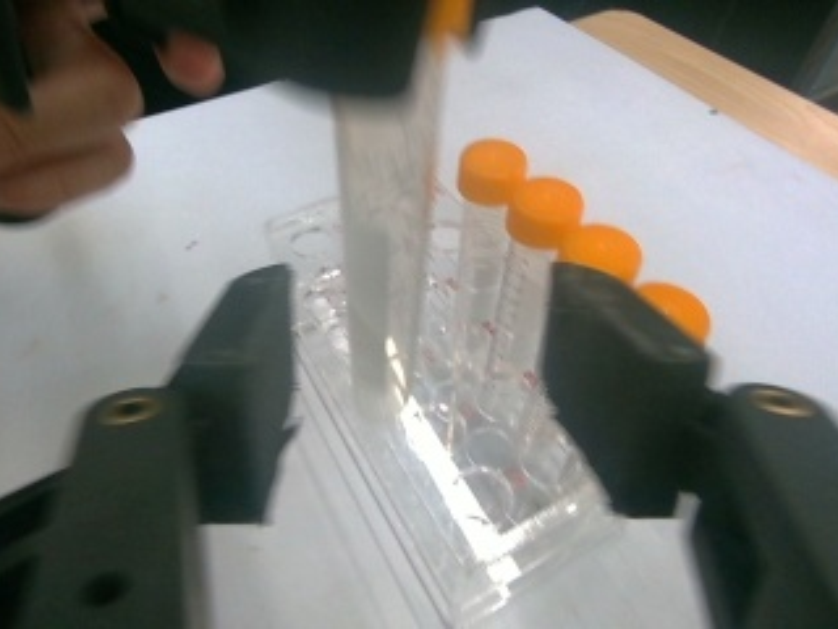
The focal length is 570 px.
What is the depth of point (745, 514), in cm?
5.9
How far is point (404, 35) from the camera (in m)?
0.06
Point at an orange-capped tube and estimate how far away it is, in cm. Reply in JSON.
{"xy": [598, 247], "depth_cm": 14.6}
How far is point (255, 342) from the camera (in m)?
0.08
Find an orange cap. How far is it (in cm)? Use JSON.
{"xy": [493, 161], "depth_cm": 17.2}
